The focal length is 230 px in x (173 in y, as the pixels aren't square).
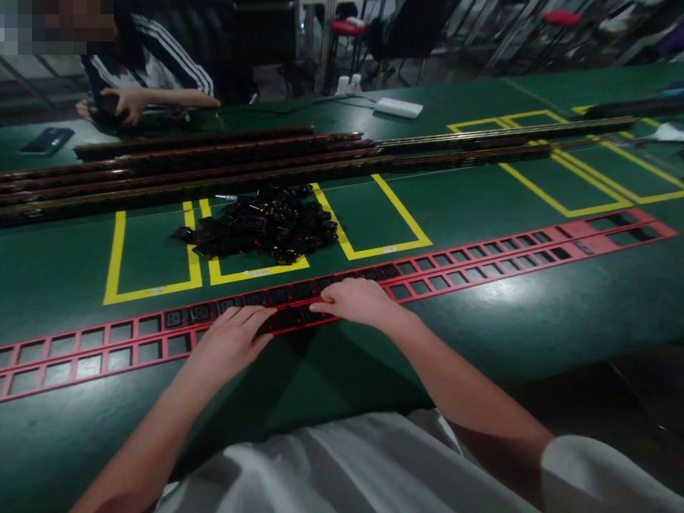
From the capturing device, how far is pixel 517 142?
744 mm

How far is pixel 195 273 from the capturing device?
40.5 cm

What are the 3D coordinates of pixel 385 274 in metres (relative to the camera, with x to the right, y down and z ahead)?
(0.076, 0.045, 0.431)

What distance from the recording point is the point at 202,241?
40.9 cm

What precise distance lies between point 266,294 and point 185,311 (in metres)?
0.14

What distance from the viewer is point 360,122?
0.75 m

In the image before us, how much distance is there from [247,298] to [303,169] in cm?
44.2

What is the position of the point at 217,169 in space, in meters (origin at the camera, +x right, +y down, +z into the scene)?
(-0.315, -0.292, 0.528)

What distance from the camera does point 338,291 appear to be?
1.098 feet

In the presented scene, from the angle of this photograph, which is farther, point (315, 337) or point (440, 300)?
point (440, 300)

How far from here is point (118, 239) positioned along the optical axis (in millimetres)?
415

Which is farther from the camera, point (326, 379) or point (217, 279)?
point (217, 279)

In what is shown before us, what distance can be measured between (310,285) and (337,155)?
0.48 meters

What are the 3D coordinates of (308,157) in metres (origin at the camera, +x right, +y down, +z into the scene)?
(-0.091, -0.346, 0.591)

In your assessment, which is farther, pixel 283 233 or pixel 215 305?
pixel 283 233

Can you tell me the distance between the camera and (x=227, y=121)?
0.65 metres

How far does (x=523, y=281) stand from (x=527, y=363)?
0.629ft

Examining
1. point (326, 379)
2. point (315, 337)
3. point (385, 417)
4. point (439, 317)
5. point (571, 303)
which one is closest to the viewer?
point (385, 417)

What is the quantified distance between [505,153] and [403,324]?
74.4 cm

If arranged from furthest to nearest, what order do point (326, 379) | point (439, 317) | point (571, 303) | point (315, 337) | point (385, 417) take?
point (571, 303), point (439, 317), point (315, 337), point (326, 379), point (385, 417)

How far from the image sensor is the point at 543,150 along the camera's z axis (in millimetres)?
736

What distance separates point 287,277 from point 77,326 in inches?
14.98

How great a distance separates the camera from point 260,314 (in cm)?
30.4
